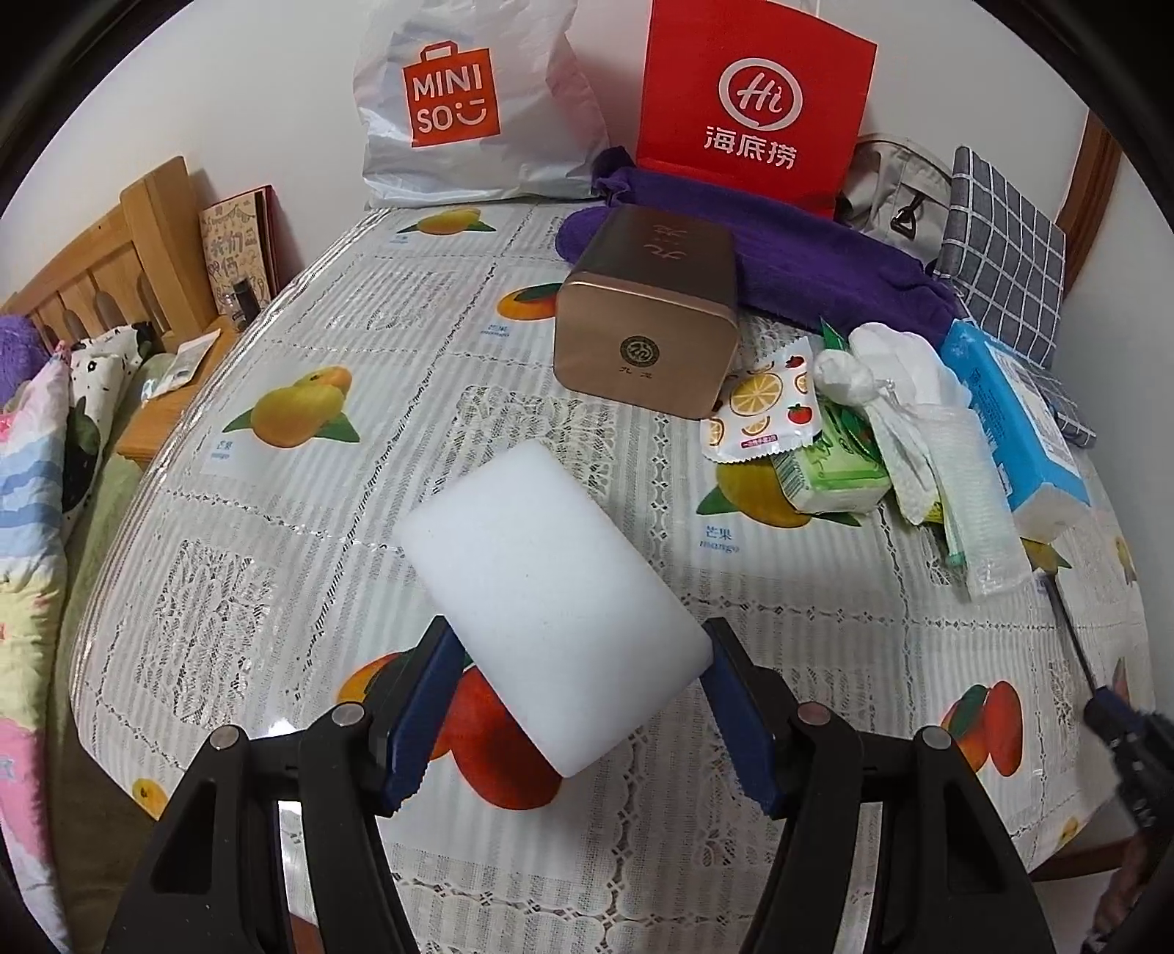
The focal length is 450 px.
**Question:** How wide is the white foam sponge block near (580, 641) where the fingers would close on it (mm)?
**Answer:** 47

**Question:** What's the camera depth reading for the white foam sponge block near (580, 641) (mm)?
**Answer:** 100

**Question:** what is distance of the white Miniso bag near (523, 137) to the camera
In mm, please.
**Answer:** 293

